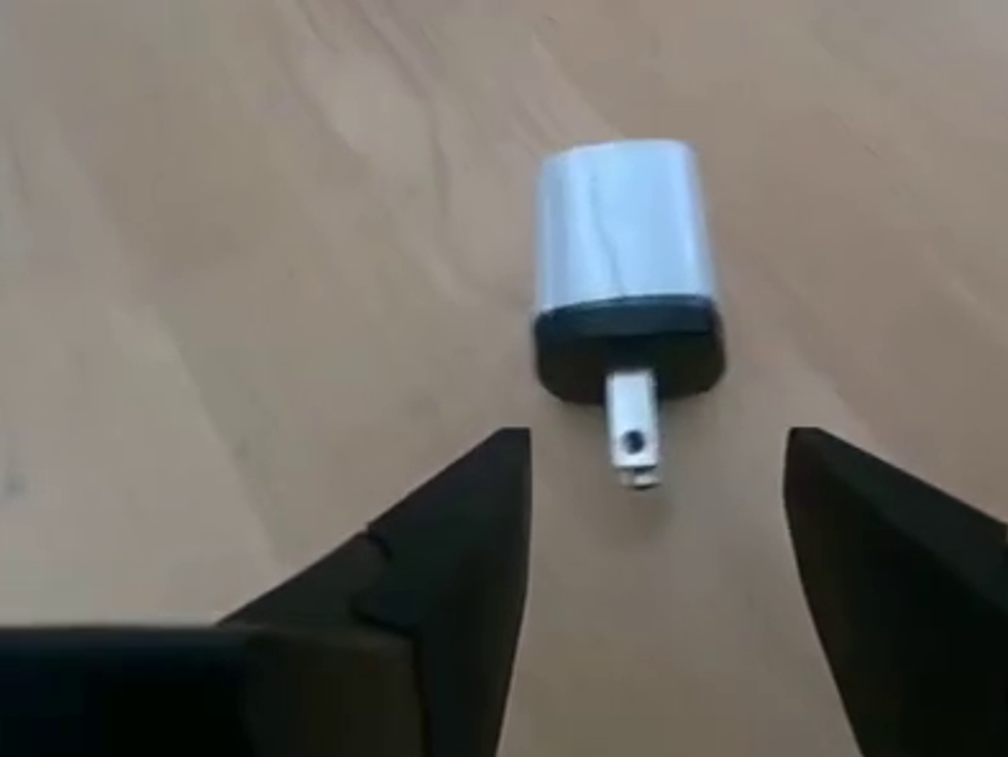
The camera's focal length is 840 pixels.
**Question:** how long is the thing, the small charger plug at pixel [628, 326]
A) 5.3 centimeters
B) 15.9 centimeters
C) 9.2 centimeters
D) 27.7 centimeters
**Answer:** A

